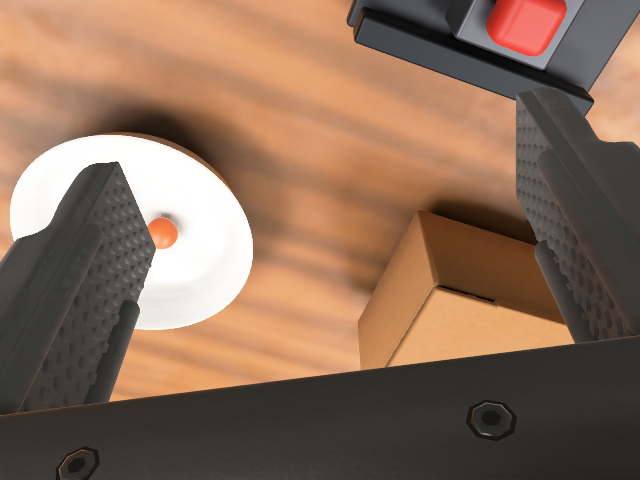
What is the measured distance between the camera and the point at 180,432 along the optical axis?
6.6 centimetres

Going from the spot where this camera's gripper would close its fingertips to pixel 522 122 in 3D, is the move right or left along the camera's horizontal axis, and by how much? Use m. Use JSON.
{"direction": "right", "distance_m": 0.045}

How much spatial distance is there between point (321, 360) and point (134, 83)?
12.45 inches

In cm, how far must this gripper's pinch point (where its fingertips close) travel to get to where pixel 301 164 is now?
32.9

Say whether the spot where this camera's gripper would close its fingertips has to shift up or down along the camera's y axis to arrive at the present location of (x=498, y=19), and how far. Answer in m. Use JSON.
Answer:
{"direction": "up", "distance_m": 0.102}

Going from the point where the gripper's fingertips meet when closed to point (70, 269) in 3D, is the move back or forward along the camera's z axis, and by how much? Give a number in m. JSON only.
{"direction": "back", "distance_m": 0.037}

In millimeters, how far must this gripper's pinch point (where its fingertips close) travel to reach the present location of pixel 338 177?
335

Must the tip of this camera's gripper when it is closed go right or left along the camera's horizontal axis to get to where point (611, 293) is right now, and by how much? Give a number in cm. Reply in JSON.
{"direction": "right", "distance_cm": 4.2}

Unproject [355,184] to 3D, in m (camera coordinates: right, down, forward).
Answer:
(0.028, -0.044, 0.489)

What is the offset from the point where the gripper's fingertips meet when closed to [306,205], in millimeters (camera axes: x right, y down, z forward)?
(-11, -12, 348)

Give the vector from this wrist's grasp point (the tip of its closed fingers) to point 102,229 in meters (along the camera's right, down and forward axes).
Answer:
(-0.048, 0.013, -0.017)

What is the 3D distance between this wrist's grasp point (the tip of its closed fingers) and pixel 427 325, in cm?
28.5

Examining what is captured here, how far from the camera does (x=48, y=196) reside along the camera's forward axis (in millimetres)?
473

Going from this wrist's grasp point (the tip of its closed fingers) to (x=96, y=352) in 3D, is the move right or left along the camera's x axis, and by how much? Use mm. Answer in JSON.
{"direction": "left", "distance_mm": 45}

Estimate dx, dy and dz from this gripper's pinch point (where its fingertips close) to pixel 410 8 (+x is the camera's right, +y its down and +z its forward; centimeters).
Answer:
(5.6, -12.7, 22.5)

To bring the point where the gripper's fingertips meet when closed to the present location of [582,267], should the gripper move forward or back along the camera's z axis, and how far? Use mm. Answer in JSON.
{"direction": "back", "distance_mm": 45}

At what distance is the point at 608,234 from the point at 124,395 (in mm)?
621

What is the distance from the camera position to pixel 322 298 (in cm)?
56.0

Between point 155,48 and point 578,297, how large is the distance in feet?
1.250

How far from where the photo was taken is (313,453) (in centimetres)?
6.1
